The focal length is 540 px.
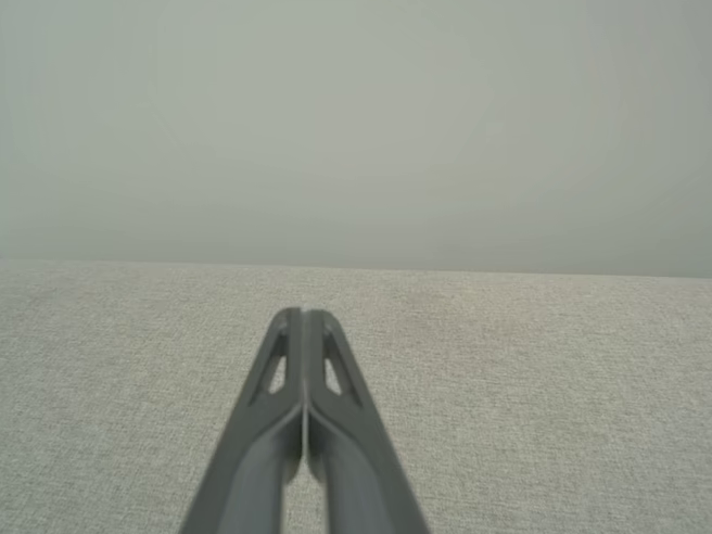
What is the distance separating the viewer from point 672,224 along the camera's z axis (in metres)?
0.560

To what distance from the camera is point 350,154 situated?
544mm

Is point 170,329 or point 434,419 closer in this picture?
point 434,419

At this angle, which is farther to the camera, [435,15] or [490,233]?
[490,233]

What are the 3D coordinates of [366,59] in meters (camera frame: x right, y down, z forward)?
(0.008, -0.192, 0.501)

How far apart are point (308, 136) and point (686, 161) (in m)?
0.351

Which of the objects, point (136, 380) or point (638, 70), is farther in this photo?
point (638, 70)

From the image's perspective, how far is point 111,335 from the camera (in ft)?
1.116

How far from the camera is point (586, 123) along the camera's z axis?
0.516m

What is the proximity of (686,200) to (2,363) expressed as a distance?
59.9 cm

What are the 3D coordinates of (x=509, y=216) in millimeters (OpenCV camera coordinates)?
(152, -51, 564)

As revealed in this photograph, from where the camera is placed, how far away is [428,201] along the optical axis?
1.844 ft

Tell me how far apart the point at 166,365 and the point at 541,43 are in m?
0.411

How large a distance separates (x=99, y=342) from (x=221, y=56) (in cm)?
31.2

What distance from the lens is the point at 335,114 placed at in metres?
0.527

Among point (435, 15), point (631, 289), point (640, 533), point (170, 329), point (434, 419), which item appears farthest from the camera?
point (435, 15)

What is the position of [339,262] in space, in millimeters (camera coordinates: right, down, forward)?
(-20, -6, 604)

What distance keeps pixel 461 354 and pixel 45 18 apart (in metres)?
0.521

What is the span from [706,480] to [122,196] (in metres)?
0.570

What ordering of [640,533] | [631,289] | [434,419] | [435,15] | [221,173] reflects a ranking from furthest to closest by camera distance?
[221,173]
[435,15]
[631,289]
[434,419]
[640,533]

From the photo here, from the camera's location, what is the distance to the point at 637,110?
1.668ft

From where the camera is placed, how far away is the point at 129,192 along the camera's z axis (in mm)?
586

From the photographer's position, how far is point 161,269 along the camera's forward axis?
0.428 m
